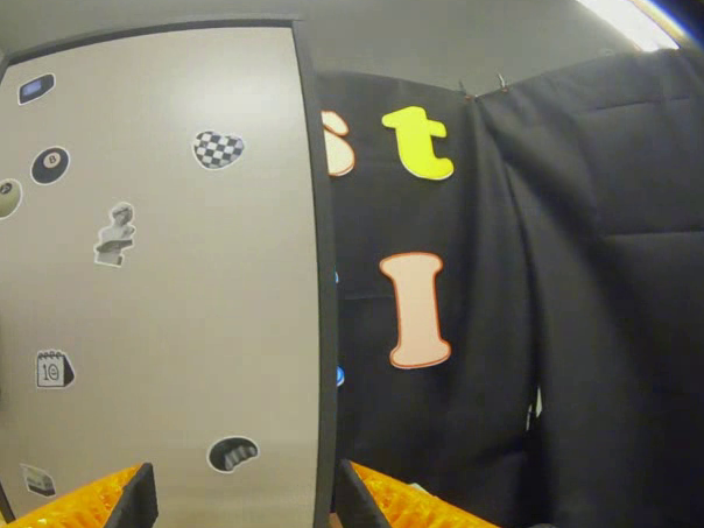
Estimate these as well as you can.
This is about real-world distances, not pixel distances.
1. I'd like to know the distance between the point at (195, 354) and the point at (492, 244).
Around 35.3in.
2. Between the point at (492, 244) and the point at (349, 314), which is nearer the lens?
The point at (349, 314), it seems.
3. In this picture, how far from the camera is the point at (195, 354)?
Approximately 10.9in.
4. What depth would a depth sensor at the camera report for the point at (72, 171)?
The camera is 10.6in from the point at (72, 171).
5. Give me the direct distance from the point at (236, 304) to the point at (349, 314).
The distance is about 22.0in.
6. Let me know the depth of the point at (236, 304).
The point at (236, 304) sits about 11.4in away.
